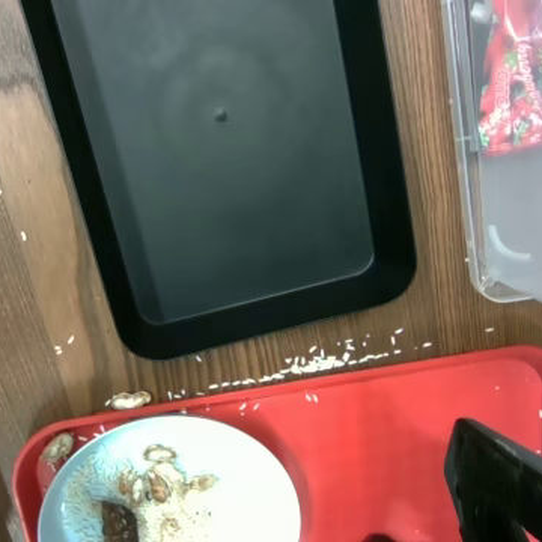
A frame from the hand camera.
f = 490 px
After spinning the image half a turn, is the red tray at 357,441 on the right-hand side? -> no
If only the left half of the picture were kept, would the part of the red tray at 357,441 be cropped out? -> yes
